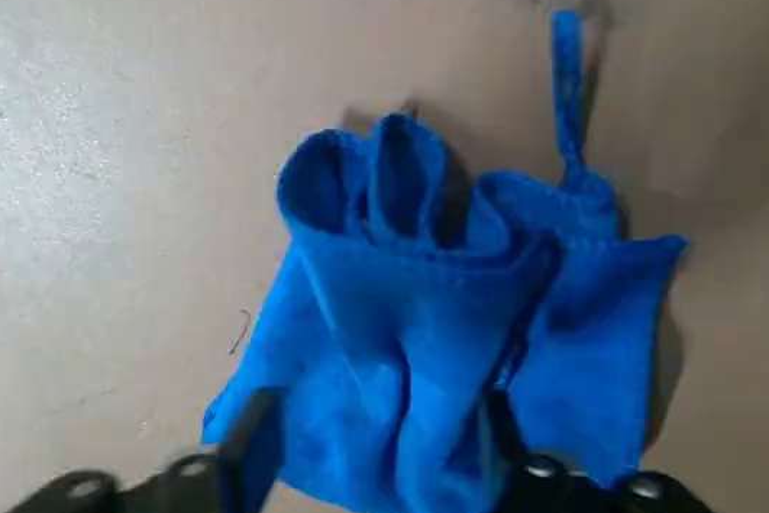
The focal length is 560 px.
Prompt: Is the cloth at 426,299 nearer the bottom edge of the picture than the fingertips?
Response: No.

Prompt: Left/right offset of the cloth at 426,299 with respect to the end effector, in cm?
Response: 1.2 cm to the right.

